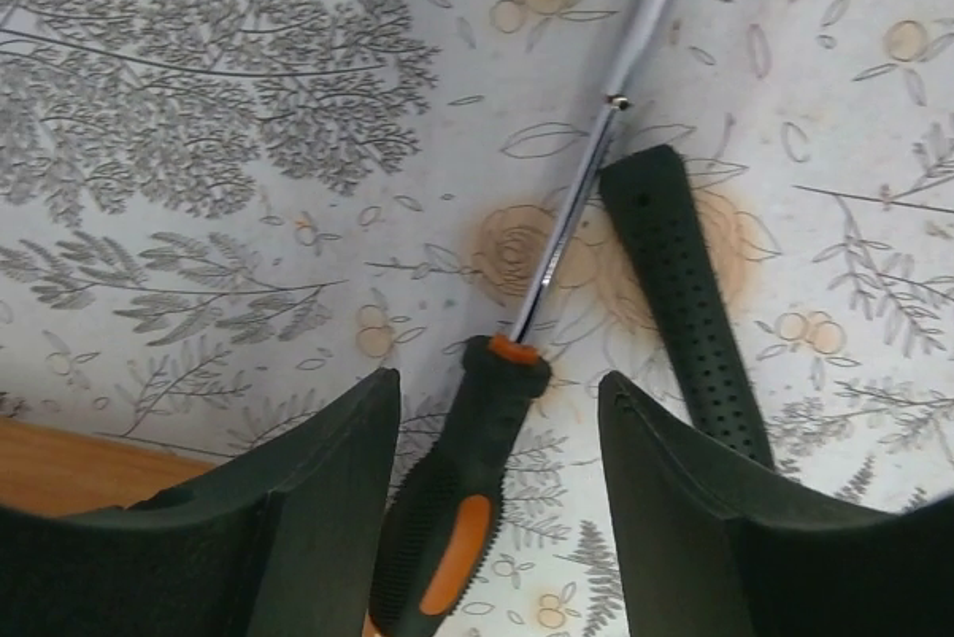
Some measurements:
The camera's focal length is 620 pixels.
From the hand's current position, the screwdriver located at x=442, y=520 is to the left.
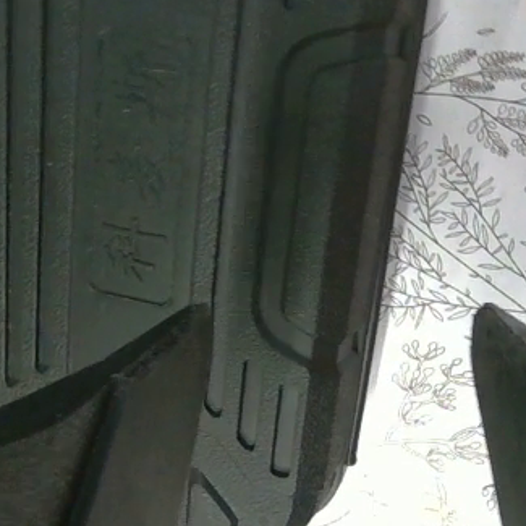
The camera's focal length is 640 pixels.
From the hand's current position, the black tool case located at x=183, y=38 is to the left.
